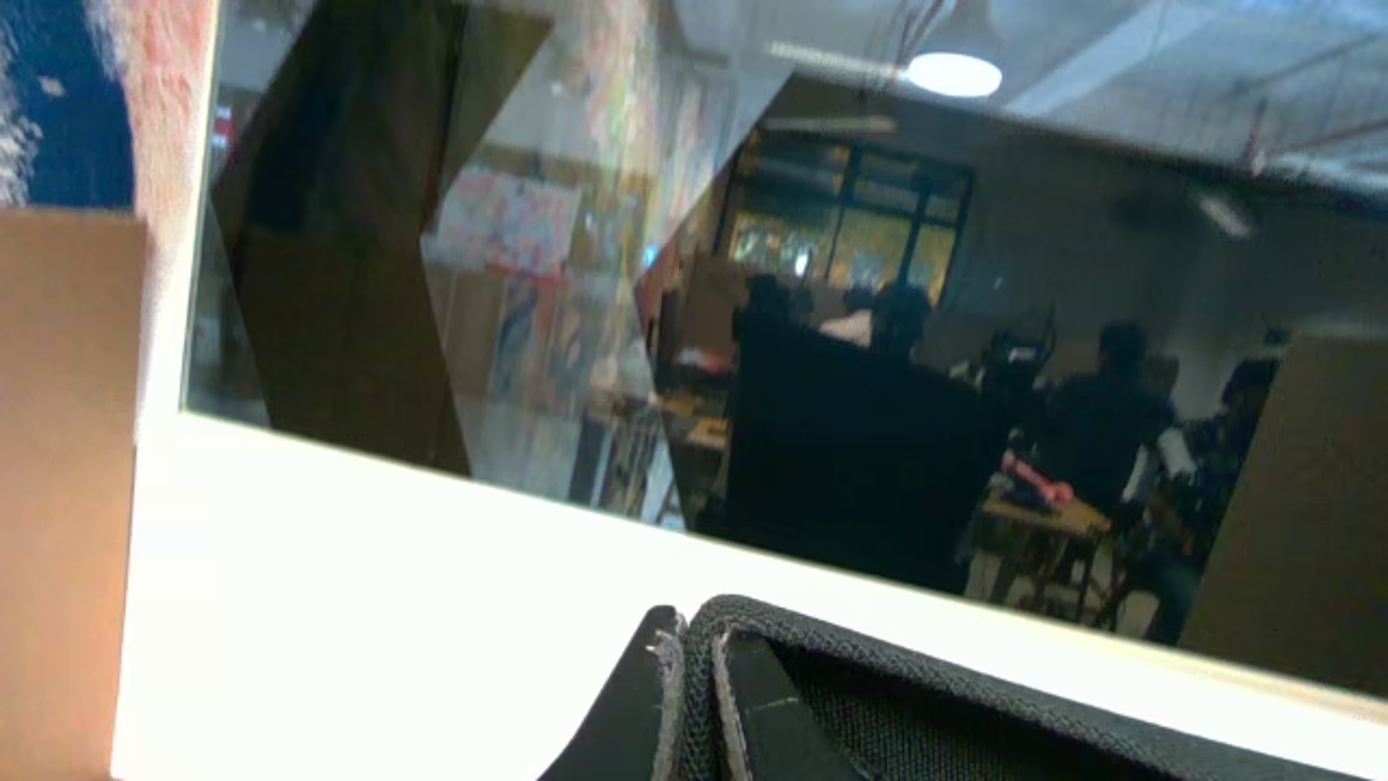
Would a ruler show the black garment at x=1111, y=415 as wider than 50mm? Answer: Yep.
